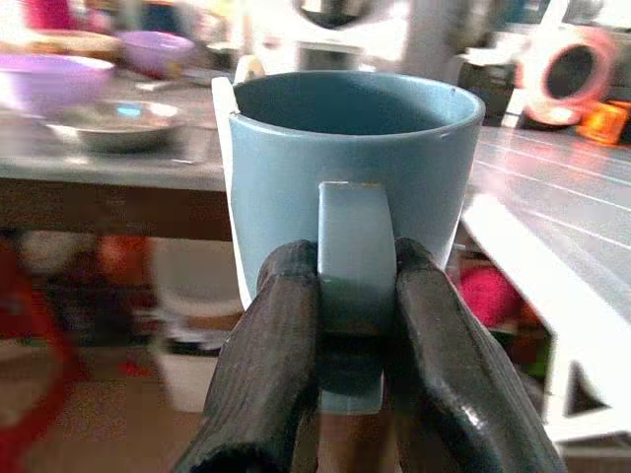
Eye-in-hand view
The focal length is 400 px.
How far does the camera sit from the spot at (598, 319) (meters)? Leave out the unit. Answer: 0.246
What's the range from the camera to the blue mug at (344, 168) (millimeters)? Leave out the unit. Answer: 85
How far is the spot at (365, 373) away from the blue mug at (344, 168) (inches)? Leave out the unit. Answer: 1.7
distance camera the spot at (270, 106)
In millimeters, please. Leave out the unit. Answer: 146
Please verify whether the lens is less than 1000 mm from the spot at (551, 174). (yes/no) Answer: Yes
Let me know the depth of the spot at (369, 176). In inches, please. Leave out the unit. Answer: 3.4
